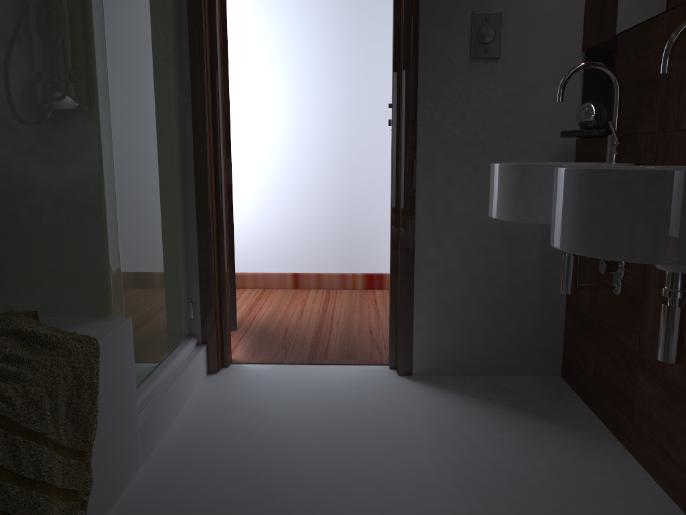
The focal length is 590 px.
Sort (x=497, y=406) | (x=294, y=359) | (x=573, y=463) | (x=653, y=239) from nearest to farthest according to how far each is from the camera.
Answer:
1. (x=653, y=239)
2. (x=573, y=463)
3. (x=497, y=406)
4. (x=294, y=359)

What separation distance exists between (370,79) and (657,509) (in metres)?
2.94

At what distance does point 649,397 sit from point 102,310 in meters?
1.56

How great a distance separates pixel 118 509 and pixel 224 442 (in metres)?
0.42

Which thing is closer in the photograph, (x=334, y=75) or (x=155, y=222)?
(x=155, y=222)

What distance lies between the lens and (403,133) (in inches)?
89.7

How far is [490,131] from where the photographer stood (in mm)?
2269

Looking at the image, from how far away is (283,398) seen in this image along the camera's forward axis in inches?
87.2

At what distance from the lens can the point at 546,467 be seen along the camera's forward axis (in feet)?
5.66

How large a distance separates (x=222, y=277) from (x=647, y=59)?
5.60 ft

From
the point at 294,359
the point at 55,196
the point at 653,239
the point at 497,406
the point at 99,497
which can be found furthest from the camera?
the point at 294,359

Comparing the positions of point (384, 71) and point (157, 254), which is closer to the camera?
point (157, 254)

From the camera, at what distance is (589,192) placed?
1115 mm

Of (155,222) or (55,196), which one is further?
(155,222)

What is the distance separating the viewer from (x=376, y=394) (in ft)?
7.38

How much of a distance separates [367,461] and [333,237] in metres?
2.32

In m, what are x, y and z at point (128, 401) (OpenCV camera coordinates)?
(-0.59, 0.39, 1.63)

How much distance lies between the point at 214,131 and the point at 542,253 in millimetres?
1392

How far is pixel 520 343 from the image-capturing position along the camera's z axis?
241 cm

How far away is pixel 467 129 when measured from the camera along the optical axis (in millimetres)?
2268

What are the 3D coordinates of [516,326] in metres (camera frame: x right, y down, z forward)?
(0.70, 0.28, 2.39)

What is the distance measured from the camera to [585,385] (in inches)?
85.2

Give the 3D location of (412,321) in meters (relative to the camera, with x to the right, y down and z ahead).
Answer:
(0.28, 0.26, 2.40)
